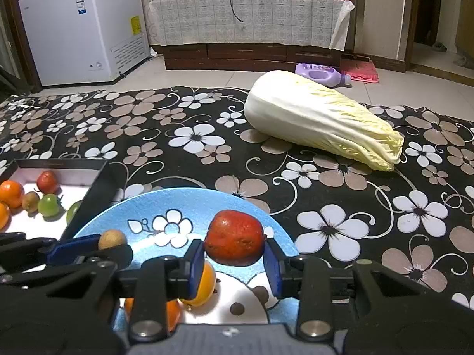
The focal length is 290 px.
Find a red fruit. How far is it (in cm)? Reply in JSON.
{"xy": [234, 238], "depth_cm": 13.6}
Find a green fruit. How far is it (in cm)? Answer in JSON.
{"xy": [49, 207], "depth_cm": 28.1}
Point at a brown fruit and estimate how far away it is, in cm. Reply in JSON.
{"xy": [30, 200], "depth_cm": 28.6}
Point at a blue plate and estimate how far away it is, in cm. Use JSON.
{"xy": [159, 223], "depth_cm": 26.7}
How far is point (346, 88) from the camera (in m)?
1.517
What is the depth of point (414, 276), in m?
0.211
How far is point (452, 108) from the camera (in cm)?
136.8
